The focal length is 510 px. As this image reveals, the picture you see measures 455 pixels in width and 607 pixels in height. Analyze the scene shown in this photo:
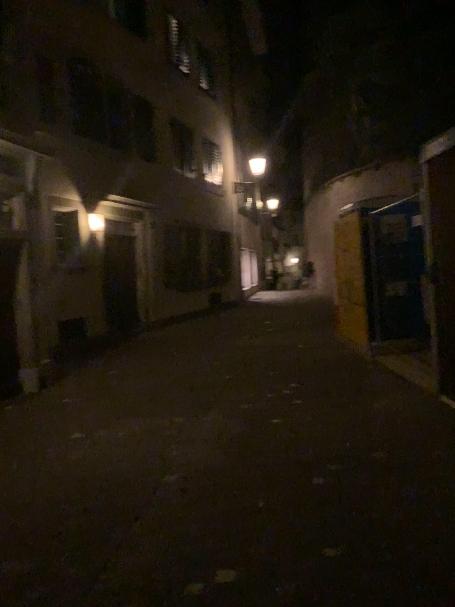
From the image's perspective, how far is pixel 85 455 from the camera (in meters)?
4.16

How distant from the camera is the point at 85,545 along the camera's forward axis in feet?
9.43

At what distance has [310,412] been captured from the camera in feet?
16.3

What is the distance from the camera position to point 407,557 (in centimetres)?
254

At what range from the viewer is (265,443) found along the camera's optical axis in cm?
423

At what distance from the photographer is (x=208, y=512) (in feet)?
10.4

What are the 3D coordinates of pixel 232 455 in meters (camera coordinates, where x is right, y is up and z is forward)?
(0.05, -1.26, 4.03)

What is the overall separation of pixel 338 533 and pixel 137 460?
182cm

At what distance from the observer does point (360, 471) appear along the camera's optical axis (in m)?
3.55

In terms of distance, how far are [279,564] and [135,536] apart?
0.89 metres

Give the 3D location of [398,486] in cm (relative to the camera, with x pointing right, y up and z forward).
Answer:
(112, -123, 330)

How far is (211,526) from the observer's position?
2.99 meters

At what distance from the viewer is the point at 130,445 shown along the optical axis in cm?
435

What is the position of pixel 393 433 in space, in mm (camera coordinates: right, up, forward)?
(1390, -1141, 4223)
